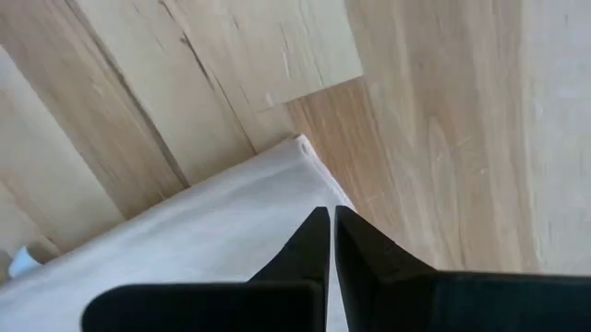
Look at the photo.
Input: What's nearer the camera in this picture, the spot at pixel column 206, row 207 or the spot at pixel column 109, row 270?
Output: the spot at pixel column 206, row 207
Input: Can you tell me which is farther away, the tan napkin at column 186, row 249 or the spot at pixel column 31, row 269?
Output: the spot at pixel column 31, row 269
Input: Determine whether the spot at pixel column 362, row 204 is located at a distance greater than 26 centimeters from the camera.
Output: no
Input: What distance is the spot at pixel column 319, row 98 from the camera at, in centimeters? Roughly is fine.
Output: 11 centimeters
Input: Along the viewing direction, how far away is the spot at pixel column 217, row 48, in centimeters? Roughly is fine.
Output: 11 centimeters
Input: Camera-to-spot at pixel column 494, row 133 range, in centimeters? Roughly is fine.
Output: 11 centimeters
Input: Can you measure the spot at pixel column 319, row 98 to the tan napkin at column 186, row 249, in centimeters? Roughly is fine.
Output: 9 centimeters
